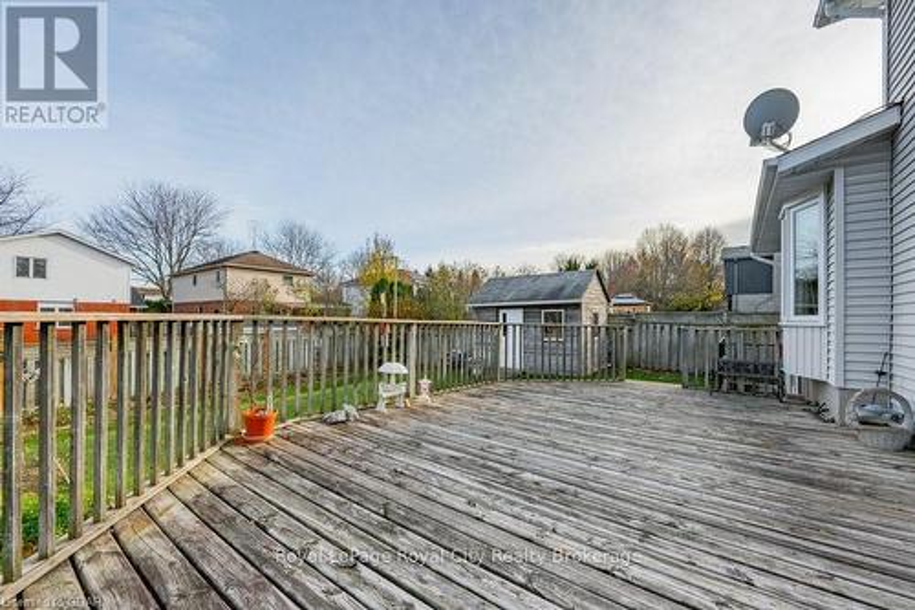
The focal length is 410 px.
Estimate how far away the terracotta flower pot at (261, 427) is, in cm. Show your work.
Opposite edges: (259, 408), (259, 442)
True span: about 26.7 cm
Span in the image = 442 - 408 = 34 px
Depth = focal length * true span / span in the image = 410 * 26.7 / 34 = 322.0 cm
